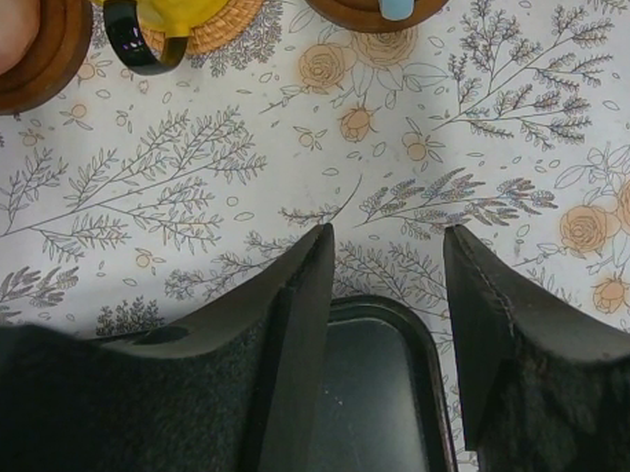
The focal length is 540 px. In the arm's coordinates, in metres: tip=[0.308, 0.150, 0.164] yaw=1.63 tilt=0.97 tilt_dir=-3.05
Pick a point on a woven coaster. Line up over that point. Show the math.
Woven coaster: pixel (223, 28)
Going straight down, the gripper lands at: (403, 229)
Gap right in the image ≈ -0.103 m
Gap up in the image ≈ 0.115 m
Image right, in the arm's axes = (cos(yaw), sin(yaw)) = (cos(1.63), sin(1.63)) = (-0.059, 0.998)
Image up, in the arm's axes = (-sin(yaw), cos(yaw)) = (-0.998, -0.059)
Move = gap right × image right + gap up × image up = -0.103 × (-0.059, 0.998) + 0.115 × (-0.998, -0.059) = (-0.109, -0.110) m
New position = tip + move = (0.308, 0.150) + (-0.109, -0.110) = (0.199, 0.040) m
Distance to move = √((-0.109)² + (-0.110)²) = 0.155 m
Lined up before moving (within 0.02 m)? 0.155 ≥ 0.02, so no
